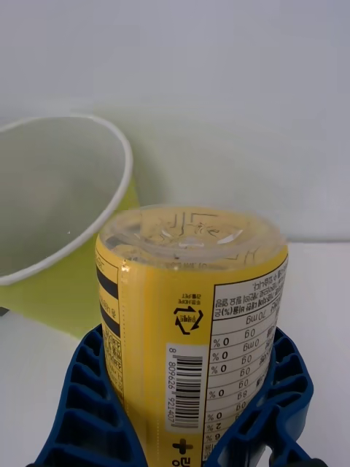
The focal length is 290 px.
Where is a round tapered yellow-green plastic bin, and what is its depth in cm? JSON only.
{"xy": [55, 190], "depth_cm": 37.6}
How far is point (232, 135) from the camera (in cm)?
30.5
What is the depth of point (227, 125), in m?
0.295
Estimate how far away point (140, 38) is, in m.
0.236
